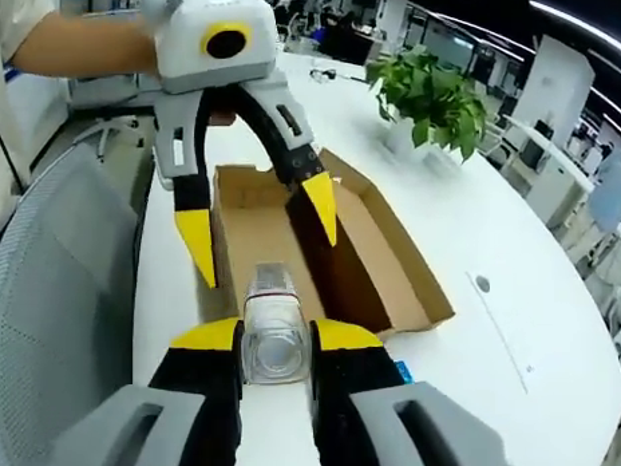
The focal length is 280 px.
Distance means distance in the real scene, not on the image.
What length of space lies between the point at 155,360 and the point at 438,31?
22.628ft

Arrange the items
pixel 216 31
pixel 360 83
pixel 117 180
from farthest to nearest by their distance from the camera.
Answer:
pixel 117 180
pixel 360 83
pixel 216 31

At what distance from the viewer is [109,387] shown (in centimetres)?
24.0

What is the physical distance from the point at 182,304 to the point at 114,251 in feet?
0.448

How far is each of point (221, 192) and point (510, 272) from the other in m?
0.644

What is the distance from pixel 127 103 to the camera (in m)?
1.618

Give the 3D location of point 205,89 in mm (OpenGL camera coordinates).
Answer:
(-69, 95, -161)

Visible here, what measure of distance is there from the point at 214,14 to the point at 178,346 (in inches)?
5.99

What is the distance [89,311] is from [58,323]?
67mm

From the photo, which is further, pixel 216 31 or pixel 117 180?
pixel 117 180

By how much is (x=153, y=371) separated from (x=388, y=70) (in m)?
0.795

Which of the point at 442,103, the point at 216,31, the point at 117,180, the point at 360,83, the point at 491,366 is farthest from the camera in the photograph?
the point at 117,180

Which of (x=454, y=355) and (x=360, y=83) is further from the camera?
(x=360, y=83)

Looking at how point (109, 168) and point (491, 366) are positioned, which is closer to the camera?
point (491, 366)

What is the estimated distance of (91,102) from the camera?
48.46 inches

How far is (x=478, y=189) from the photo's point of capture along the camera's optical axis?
776 mm

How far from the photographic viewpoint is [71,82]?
3.832 feet

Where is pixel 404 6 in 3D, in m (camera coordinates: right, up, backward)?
(2.298, 4.848, -4.481)

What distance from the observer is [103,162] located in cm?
148.4

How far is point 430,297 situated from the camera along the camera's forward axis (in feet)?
1.329

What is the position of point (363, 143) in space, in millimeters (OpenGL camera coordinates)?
(154, 248, -765)

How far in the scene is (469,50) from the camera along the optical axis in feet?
14.461

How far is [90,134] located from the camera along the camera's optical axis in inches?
63.31
